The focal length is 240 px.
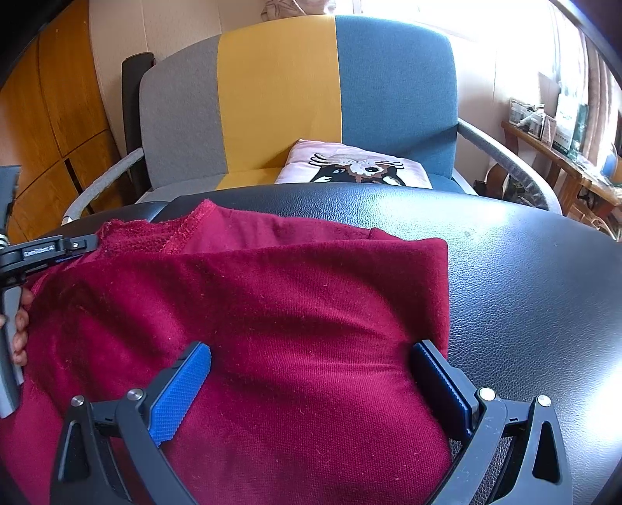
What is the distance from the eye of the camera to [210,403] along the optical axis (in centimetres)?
9.1

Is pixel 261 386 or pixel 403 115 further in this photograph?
pixel 403 115

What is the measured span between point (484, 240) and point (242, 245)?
19.7 centimetres

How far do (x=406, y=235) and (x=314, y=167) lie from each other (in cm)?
45.6

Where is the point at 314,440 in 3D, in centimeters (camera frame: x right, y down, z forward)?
(0.1, 6.7, 7.8)

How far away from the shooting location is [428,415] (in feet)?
0.26

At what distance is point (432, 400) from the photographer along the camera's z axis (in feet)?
0.27

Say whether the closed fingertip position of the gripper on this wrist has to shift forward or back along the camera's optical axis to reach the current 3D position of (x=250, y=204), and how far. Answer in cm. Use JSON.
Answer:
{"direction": "forward", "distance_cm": 9.0}

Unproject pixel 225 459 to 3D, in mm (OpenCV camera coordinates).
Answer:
(-35, 77, 71)

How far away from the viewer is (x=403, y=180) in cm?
47.5

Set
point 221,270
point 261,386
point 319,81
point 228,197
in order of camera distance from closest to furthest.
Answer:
point 261,386
point 221,270
point 228,197
point 319,81

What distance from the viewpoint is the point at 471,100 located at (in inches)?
25.77

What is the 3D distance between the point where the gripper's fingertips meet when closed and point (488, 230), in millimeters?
187

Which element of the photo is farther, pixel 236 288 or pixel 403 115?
pixel 403 115

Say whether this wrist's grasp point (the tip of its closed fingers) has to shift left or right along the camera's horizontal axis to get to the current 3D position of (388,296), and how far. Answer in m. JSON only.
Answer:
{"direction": "right", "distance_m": 0.037}

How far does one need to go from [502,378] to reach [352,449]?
0.10 metres

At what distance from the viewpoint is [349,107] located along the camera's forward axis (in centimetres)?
56.5

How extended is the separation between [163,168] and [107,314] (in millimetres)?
858

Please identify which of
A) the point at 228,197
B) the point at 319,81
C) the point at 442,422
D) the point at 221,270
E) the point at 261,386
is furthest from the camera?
the point at 319,81

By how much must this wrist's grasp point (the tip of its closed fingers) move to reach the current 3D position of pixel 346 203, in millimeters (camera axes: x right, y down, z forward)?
(31, -99, 79)

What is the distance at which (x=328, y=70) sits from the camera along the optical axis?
50.0cm

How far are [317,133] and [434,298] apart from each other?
67.5cm

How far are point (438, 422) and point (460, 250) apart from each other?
13.5cm

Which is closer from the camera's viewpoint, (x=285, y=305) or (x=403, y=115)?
(x=285, y=305)

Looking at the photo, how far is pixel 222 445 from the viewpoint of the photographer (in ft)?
0.25

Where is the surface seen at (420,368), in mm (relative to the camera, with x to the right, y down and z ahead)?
(49, 43, 94)

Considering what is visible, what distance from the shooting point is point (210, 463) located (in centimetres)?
6.8
